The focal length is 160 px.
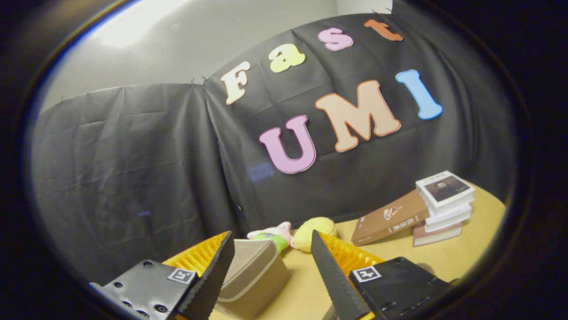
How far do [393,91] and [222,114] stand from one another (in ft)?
3.66

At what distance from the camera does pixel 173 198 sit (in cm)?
74.2

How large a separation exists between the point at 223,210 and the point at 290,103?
835 millimetres

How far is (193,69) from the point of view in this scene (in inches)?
50.11

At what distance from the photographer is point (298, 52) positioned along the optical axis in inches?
32.67

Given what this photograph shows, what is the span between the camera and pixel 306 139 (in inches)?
34.04

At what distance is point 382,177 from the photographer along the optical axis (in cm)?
69.8

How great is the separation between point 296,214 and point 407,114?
0.89 metres

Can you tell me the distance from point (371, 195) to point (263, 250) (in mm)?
619

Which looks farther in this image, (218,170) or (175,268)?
(218,170)

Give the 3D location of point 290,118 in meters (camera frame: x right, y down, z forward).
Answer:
(0.038, -0.264, 0.895)

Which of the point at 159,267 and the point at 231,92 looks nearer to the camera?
the point at 159,267

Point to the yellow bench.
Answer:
[298,304]

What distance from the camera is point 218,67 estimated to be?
1208 mm

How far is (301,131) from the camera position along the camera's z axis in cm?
87.1

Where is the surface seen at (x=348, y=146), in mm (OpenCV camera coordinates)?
(316, -77, 768)

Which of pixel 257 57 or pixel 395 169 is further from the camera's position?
pixel 257 57

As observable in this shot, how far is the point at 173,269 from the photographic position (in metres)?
0.06
